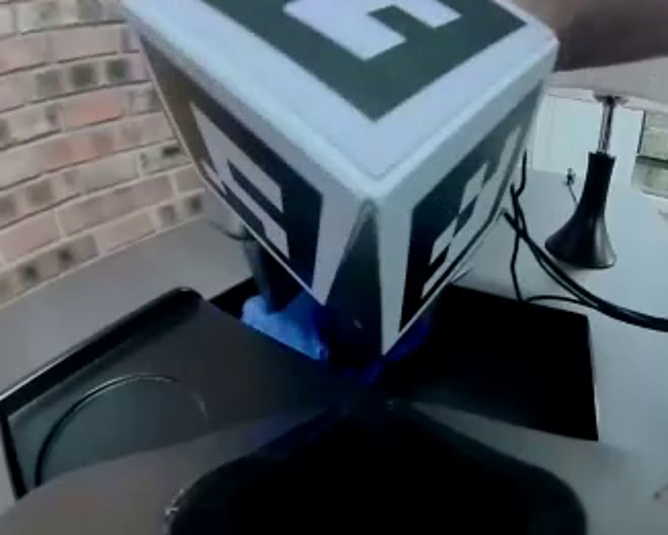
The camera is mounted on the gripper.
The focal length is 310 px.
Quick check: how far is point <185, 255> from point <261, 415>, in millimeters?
362 millimetres
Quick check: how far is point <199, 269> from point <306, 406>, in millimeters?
315 millimetres
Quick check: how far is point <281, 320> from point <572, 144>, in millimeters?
3404 millimetres
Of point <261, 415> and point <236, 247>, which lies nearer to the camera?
point <261, 415>
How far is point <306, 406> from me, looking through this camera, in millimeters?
120 millimetres
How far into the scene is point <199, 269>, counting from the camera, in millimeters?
385 millimetres
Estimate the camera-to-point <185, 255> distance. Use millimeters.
423 millimetres
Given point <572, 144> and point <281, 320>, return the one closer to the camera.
point <281, 320>
